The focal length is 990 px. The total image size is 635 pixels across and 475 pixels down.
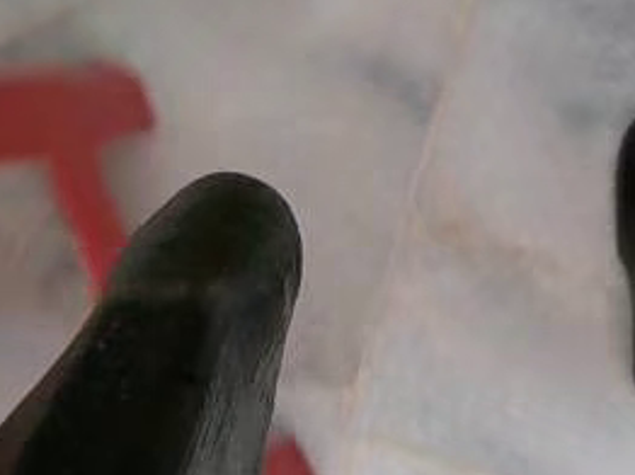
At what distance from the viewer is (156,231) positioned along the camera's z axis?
0.313 ft

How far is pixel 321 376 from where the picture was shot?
66.2 cm

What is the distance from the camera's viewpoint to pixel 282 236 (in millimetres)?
103

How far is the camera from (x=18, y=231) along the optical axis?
2.285ft

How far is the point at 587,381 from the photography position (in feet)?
2.034

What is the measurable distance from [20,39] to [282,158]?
19.9cm

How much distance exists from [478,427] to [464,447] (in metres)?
0.016

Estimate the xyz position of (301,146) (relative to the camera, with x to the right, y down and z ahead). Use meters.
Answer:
(-0.010, -0.061, 0.655)

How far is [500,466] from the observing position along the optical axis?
0.636m

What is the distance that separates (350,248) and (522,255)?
0.114 metres

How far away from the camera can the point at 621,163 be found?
607mm

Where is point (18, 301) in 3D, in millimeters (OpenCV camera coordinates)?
(-201, 43, 701)

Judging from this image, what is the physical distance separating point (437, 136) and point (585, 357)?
17.3 centimetres

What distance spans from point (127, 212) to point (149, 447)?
0.636 metres

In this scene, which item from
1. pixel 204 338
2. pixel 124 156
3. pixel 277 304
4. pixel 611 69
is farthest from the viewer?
pixel 124 156

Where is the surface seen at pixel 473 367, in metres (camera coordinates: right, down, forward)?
(0.103, 0.085, 0.637)

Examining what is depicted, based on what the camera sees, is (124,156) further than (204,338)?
Yes

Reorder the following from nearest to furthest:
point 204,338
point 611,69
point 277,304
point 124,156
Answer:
1. point 204,338
2. point 277,304
3. point 611,69
4. point 124,156

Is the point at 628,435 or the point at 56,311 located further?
the point at 56,311

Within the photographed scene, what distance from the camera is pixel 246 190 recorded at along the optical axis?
0.344ft

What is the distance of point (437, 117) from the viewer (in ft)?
2.079

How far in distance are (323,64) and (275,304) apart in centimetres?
56.6

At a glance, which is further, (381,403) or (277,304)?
(381,403)
